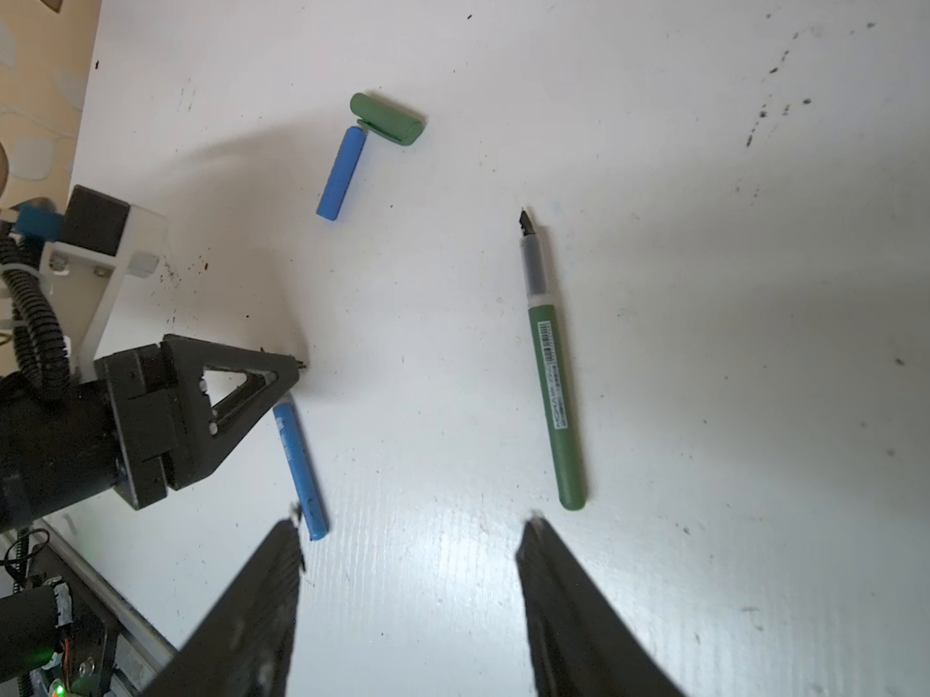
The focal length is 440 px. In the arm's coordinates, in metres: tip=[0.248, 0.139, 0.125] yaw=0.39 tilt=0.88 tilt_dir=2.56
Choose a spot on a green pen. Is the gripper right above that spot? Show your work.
Green pen: pixel (554, 389)
Going straight down, the gripper lands at: (552, 474)
Gap right in the image: about 0.004 m
Gap up in the image: about 0.032 m
Image right, in the arm's axes = (cos(yaw), sin(yaw)) = (cos(0.39), sin(0.39)) = (0.925, 0.380)
Image up, in the arm's axes = (-sin(yaw), cos(yaw)) = (-0.380, 0.925)
Move = gap right * image right + gap up * image up = 0.004 * (0.925, 0.380) + 0.032 * (-0.380, 0.925) = (-0.008, 0.031) m
Goal = tip + move = (0.248, 0.139) + (-0.008, 0.031) = (0.240, 0.170) m
Distance to move = sqrt((-0.008)^2 + 0.031^2) = 0.032 m
Lined up (within 0.02 m)? 0.032 >= 0.02, so no
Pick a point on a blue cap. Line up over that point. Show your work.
Blue cap: pixel (341, 176)
Going straight down, the gripper lands at: (552, 474)
Gap right in the image: about -0.122 m
Gap up in the image: about 0.161 m
Image right, in the arm's axes = (cos(yaw), sin(yaw)) = (cos(0.39), sin(0.39)) = (0.925, 0.380)
Image up, in the arm's axes = (-sin(yaw), cos(yaw)) = (-0.380, 0.925)
Move = gap right * image right + gap up * image up = -0.122 * (0.925, 0.380) + 0.161 * (-0.380, 0.925) = (-0.174, 0.103) m
Goal = tip + move = (0.248, 0.139) + (-0.174, 0.103) = (0.074, 0.242) m
Distance to move = sqrt((-0.174)^2 + 0.103^2) = 0.202 m
Lined up already (within 0.02 m)? 0.202 >= 0.02, so no
